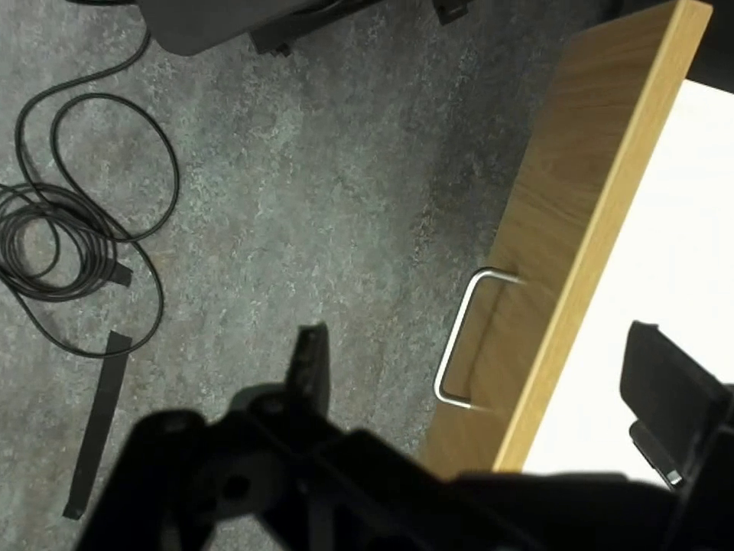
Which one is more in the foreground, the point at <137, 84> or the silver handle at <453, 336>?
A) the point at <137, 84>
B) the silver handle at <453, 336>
B)
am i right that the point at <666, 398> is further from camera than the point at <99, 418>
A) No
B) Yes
A)
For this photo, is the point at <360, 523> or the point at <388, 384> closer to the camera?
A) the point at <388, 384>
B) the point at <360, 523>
B)
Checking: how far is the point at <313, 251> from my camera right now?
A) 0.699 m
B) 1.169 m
B)
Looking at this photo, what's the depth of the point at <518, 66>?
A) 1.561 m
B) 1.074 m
B)
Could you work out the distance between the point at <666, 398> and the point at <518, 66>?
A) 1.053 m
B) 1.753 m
A)
